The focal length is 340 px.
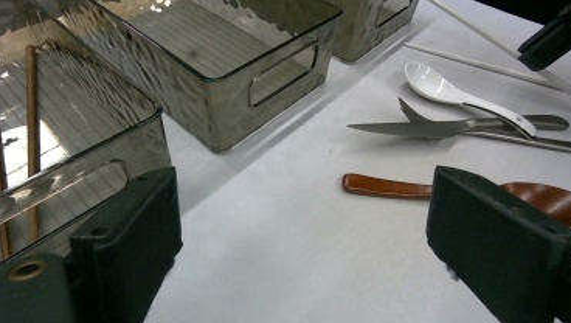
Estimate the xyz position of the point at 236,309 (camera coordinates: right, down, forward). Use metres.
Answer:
(-0.030, 0.091, 0.205)

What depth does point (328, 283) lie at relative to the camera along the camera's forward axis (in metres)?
0.220

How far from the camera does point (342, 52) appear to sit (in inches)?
14.70

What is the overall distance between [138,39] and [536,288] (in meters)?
0.278

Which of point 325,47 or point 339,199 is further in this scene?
point 325,47

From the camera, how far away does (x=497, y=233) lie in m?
0.073

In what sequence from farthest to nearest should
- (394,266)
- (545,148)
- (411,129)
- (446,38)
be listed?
1. (446,38)
2. (545,148)
3. (411,129)
4. (394,266)

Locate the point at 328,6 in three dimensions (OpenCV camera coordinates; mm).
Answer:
(38, -138, 302)

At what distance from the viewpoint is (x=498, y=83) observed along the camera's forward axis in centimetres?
37.8

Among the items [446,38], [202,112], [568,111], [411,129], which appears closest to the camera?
[202,112]

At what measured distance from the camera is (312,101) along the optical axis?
1.091 feet

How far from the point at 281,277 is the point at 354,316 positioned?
0.051 metres

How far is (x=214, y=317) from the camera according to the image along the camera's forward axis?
0.201 metres

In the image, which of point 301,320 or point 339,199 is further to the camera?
point 339,199

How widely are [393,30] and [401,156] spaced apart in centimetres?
19.7

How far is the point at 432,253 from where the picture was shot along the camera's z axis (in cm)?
23.9

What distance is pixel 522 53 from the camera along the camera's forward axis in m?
0.325

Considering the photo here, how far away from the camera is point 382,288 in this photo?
0.724 feet

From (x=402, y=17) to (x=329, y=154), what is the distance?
0.771 ft

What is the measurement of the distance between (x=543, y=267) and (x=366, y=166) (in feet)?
0.732

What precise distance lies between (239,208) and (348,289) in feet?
0.309

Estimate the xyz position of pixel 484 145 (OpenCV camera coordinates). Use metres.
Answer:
(0.184, -0.015, 0.313)

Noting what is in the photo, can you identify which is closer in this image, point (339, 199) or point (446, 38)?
point (339, 199)
